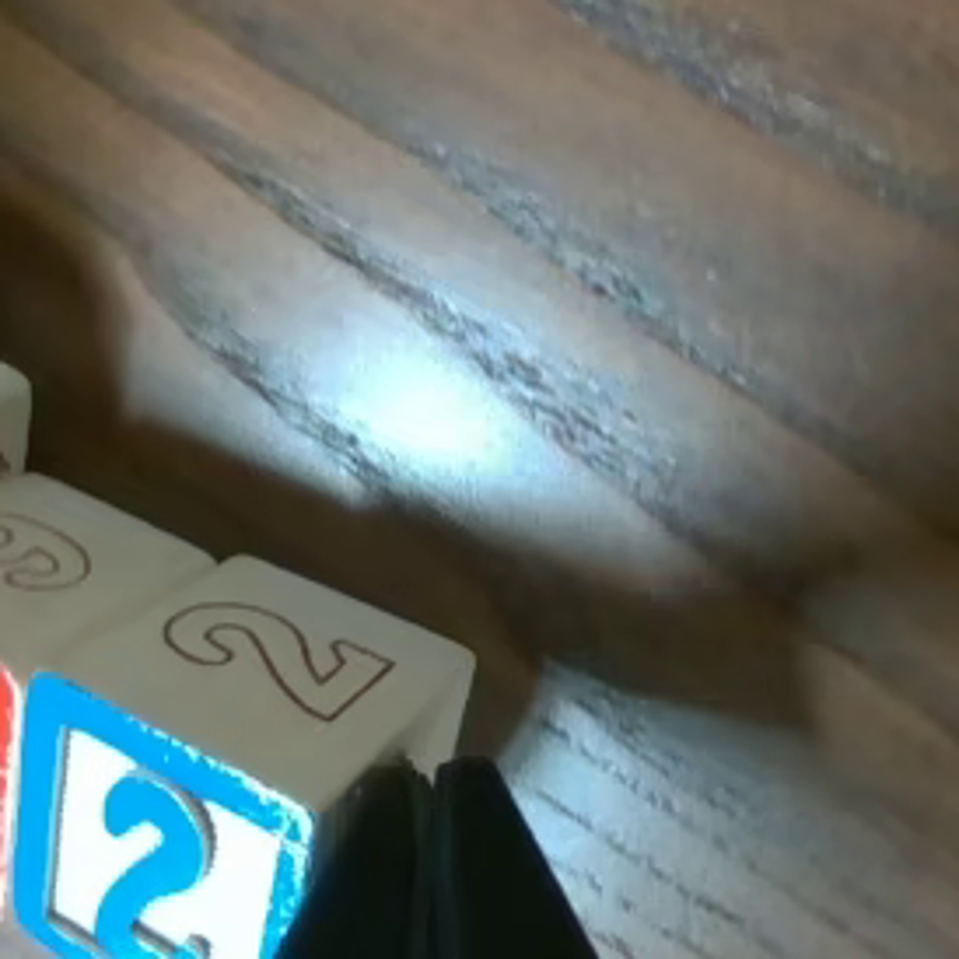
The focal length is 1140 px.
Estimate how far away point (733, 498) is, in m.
0.096
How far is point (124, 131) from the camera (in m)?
0.116
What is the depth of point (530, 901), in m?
0.068
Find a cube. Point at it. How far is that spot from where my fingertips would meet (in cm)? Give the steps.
Where the fingertips would meet: at (413, 845), depth ≈ 9.5 cm
Cube: at (211, 719), depth ≈ 9.4 cm
Ahead = object depth - fingertip depth = 9.4 - 9.5 = -0.1 cm
Right of the fingertips ≈ -1.7 cm
Down from the fingertips ≈ -1.1 cm
Distance = sqrt(ahead^2 + right^2 + down^2) = sqrt((-0.1)^2 + (-1.7)^2 + (-1.1)^2) = 2.0 cm
